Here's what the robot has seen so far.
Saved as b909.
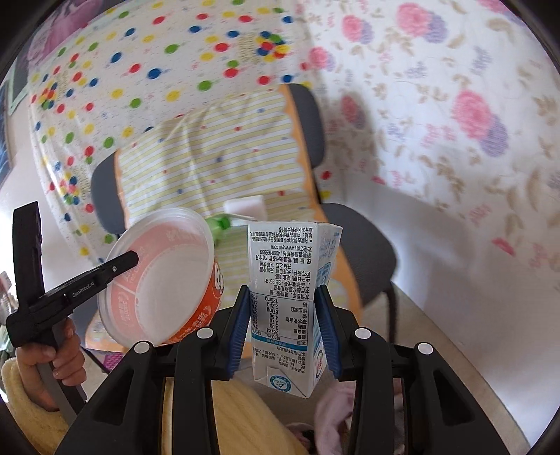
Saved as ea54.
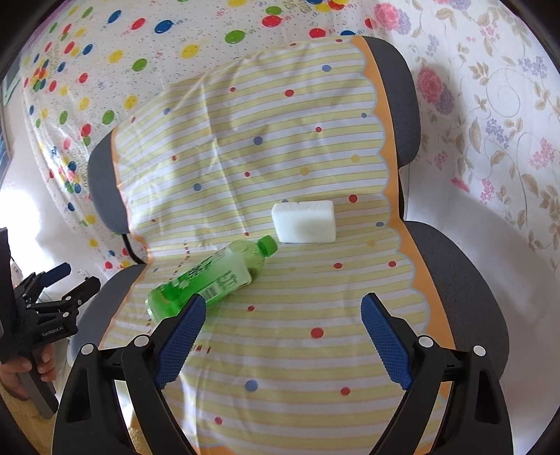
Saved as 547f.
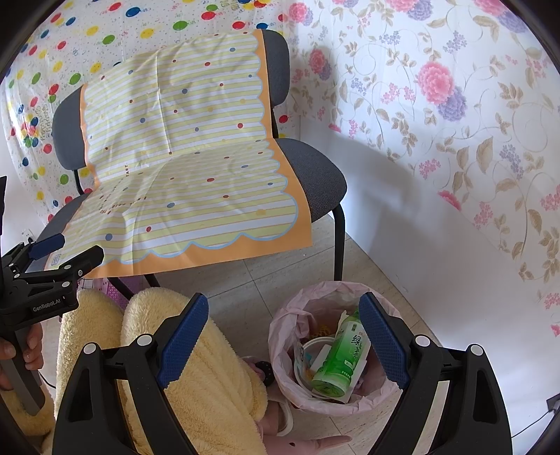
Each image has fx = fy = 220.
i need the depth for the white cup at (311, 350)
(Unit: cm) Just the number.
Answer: 42.6
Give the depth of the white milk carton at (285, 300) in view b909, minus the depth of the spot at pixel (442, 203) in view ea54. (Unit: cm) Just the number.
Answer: -43.9
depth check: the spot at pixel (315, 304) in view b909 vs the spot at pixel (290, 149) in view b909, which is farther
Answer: spot at pixel (290, 149) in view b909
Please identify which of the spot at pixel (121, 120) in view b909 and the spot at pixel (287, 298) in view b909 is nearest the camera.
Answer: spot at pixel (287, 298) in view b909
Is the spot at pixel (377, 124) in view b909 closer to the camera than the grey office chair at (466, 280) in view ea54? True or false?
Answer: False
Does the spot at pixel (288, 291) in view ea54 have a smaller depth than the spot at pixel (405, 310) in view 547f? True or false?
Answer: True
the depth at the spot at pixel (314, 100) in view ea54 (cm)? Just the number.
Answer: 29.5
